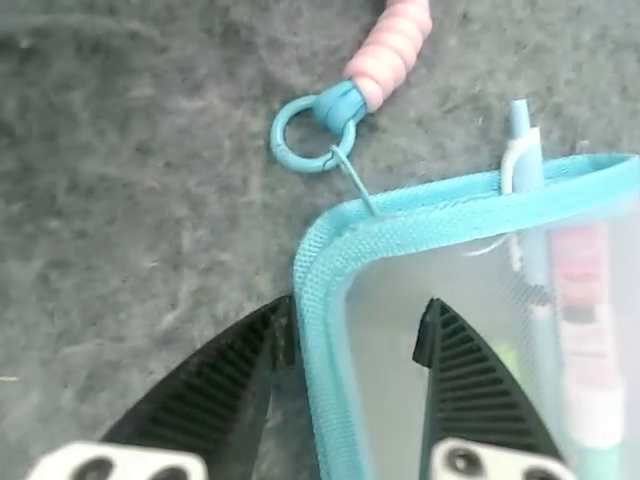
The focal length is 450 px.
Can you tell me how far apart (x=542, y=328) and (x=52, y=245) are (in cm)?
15.9

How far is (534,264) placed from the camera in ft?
0.533

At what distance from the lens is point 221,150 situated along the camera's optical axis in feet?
0.405

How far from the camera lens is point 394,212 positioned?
13.9 cm

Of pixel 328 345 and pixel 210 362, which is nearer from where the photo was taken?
pixel 210 362

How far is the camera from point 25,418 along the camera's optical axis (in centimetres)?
11.2

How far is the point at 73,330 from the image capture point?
0.114m

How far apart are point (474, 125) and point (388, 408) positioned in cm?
10.4

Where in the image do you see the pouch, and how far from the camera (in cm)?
(400,216), 13.0 cm

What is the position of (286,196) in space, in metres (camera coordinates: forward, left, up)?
(0.133, 0.013, 0.013)

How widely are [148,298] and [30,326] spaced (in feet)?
0.089

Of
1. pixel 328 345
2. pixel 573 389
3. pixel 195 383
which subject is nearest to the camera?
pixel 195 383

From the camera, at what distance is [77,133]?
0.359ft

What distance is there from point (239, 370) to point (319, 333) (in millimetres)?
34

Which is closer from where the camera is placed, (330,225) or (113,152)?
(113,152)

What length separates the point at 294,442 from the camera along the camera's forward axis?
0.467 ft

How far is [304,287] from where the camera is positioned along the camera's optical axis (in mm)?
127

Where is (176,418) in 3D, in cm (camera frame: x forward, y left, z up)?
(8.4, 2.9, -3.3)
